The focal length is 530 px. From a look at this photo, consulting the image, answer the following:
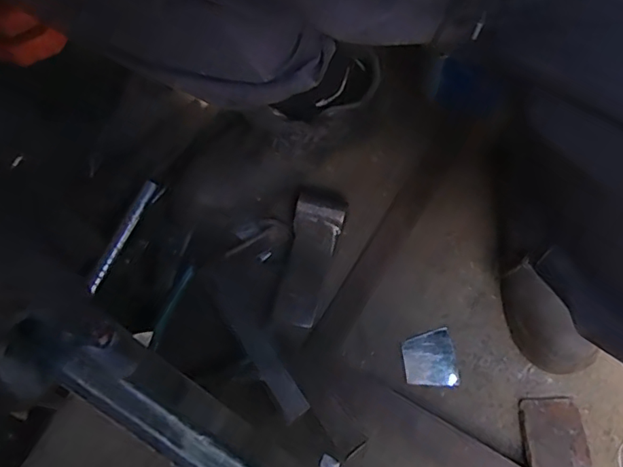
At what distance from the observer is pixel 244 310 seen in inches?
24.79

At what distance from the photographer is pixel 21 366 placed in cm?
28.7

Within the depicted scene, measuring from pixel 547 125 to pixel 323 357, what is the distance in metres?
0.40

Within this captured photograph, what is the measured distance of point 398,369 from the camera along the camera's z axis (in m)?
0.60

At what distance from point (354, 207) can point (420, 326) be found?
170 mm

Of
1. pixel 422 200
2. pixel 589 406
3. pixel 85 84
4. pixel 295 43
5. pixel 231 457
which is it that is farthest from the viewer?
pixel 85 84

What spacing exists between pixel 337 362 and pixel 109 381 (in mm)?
334

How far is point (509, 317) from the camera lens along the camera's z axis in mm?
595

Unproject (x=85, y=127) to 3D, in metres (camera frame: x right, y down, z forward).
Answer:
(-0.303, -0.143, 0.735)

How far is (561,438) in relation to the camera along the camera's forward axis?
0.55 m

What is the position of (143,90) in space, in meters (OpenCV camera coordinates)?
(-0.227, -0.196, 0.737)

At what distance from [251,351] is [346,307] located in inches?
4.73

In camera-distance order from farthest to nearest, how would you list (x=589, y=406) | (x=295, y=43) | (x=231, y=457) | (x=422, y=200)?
(x=422, y=200) > (x=589, y=406) > (x=295, y=43) > (x=231, y=457)

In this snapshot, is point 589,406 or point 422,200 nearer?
point 589,406

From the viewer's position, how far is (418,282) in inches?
24.85

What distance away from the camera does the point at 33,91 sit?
693 mm

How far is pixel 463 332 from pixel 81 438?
0.43 metres

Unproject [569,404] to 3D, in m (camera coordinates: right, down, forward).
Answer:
(0.290, 0.191, 0.569)

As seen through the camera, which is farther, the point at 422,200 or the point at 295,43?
the point at 422,200

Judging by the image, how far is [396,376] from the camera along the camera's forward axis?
0.60 metres

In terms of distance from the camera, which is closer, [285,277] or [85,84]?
[285,277]

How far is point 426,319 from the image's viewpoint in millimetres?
616

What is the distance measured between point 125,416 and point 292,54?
0.33 m
